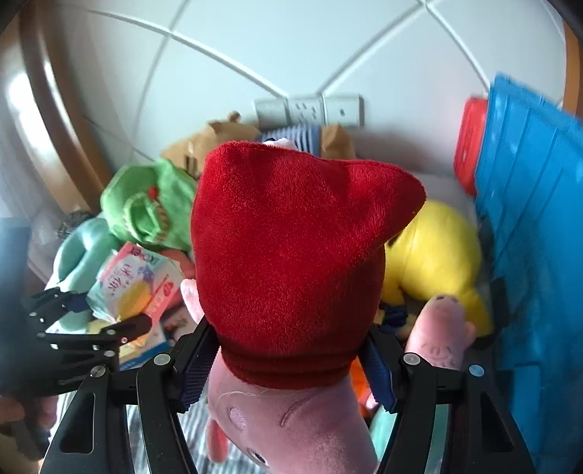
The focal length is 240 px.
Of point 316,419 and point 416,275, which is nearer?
point 316,419

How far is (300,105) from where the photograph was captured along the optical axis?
0.500 meters

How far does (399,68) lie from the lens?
1.272 ft

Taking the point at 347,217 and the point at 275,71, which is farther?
the point at 275,71

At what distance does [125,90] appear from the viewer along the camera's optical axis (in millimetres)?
485

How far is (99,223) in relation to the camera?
397 mm

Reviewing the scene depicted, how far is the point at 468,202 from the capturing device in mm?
417

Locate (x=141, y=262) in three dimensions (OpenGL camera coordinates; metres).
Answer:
(-0.143, -0.023, -0.193)

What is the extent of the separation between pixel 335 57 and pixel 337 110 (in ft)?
0.427

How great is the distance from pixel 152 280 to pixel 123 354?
181 mm

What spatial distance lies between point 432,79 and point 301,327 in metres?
0.585

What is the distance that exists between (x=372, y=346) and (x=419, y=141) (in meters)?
0.579

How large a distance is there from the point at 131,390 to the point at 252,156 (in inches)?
3.66

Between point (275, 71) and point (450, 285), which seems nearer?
point (450, 285)

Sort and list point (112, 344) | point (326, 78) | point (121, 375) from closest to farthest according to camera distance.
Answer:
point (121, 375) < point (112, 344) < point (326, 78)

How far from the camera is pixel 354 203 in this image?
72 mm

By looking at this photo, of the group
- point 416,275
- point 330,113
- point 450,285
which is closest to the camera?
point 450,285

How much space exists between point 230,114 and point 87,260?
44.3cm

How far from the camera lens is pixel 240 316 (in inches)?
3.10

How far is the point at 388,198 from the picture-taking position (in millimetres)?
70

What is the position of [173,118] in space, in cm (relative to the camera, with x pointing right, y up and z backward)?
(-33.6, 34.4, -56.2)

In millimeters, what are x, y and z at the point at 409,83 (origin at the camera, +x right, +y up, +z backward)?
(266, 348, -406)

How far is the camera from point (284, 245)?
0.074m
